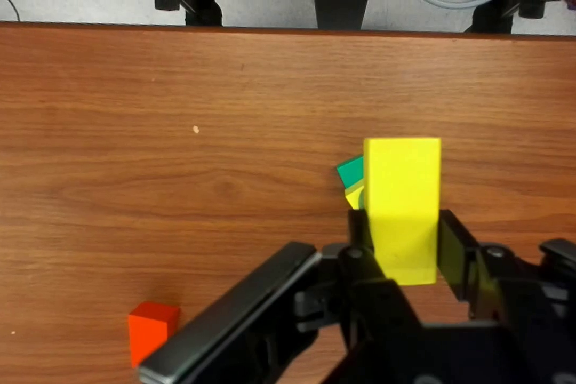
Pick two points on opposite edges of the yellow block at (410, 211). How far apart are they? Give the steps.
True size ≈ 3.0 cm
Edges: (366, 211), (438, 211)
Size in the image = 438 − 366 = 72 px
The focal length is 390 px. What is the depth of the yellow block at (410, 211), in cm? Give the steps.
Depth = focal length × true size / size in the image = 390 × 3.0 / 72 = 16.2 cm
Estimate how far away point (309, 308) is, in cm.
11.6
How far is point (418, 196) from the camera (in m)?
0.16
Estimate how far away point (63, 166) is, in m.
0.30
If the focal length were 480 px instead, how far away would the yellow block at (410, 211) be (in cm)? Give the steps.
Depth = focal length × true size / size in the image = 480 × 3.0 / 72 = 20.0 cm
